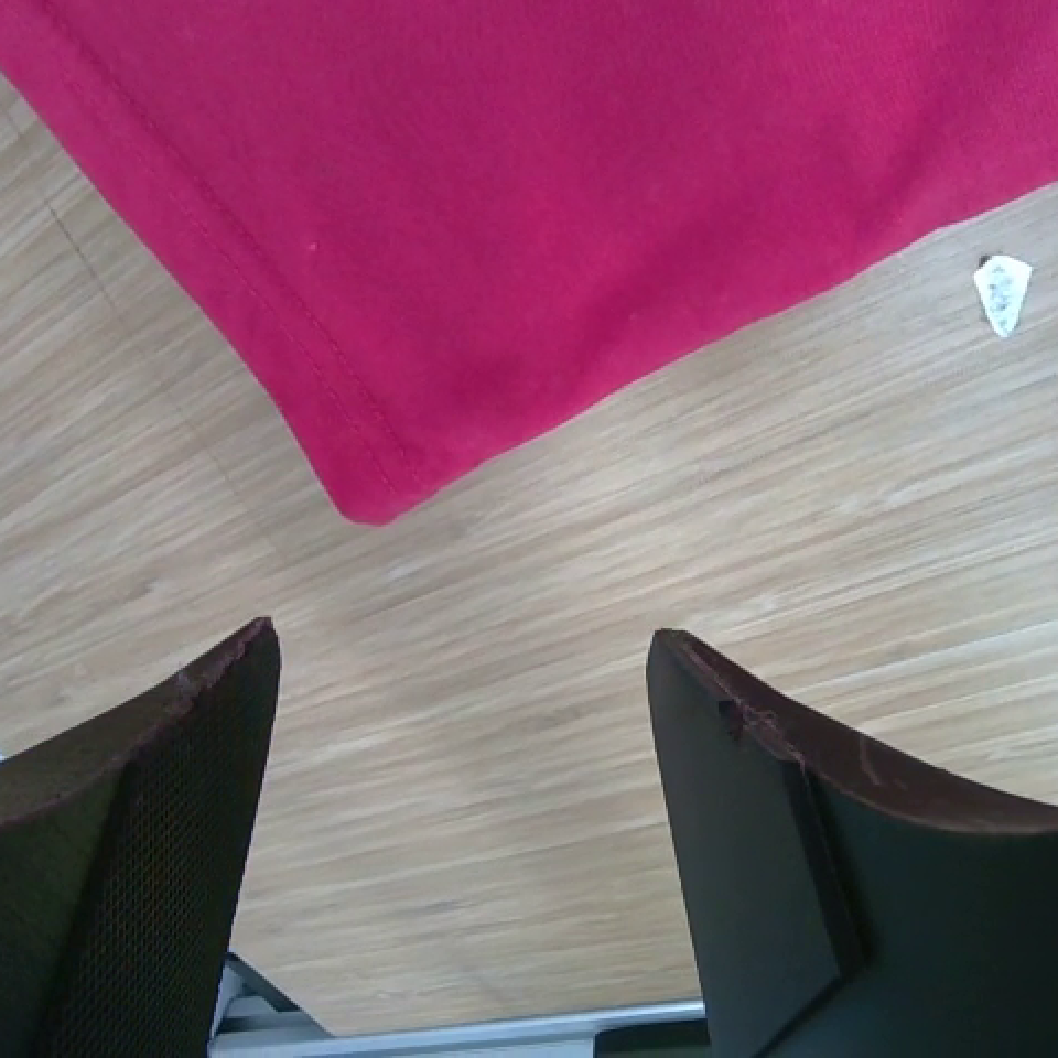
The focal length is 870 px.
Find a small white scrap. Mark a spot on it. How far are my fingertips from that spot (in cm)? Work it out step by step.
Where the fingertips would meet: pixel (469, 640), depth ≈ 14.9 cm
Small white scrap: pixel (1003, 276), depth ≈ 16.0 cm
Forward = object depth - fingertip depth = 16.0 - 14.9 = 1.1 cm
Right of the fingertips ≈ 9.9 cm
Down from the fingertips ≈ -6.6 cm
Distance = √(forward² + right² + down²) = √(1.1² + 9.9² + (-6.6)²) = 11.9 cm
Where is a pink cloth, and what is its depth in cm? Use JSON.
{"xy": [450, 214], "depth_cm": 17.2}
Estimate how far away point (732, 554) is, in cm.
20.7
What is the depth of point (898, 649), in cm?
21.4
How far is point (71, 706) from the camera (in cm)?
29.5
